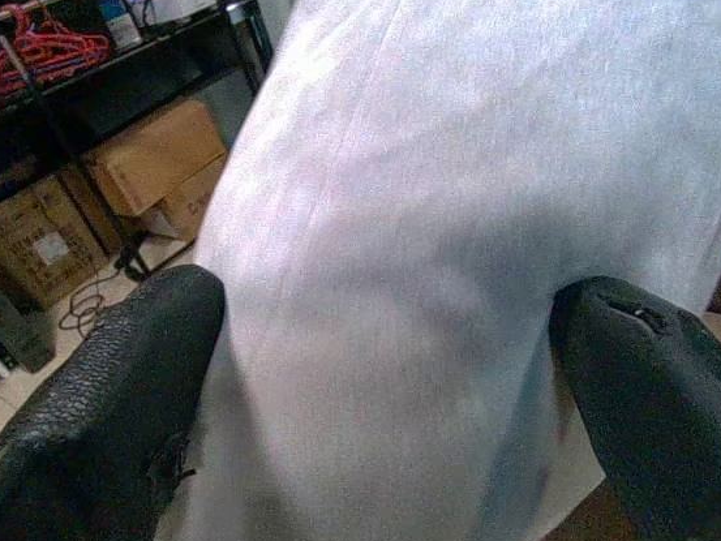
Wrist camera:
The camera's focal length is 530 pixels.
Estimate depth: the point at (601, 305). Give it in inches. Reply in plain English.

Depth: 3.3 inches.

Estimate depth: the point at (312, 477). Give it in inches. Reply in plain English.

Depth: 3.4 inches.

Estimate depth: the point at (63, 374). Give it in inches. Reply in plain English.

Depth: 2.5 inches.

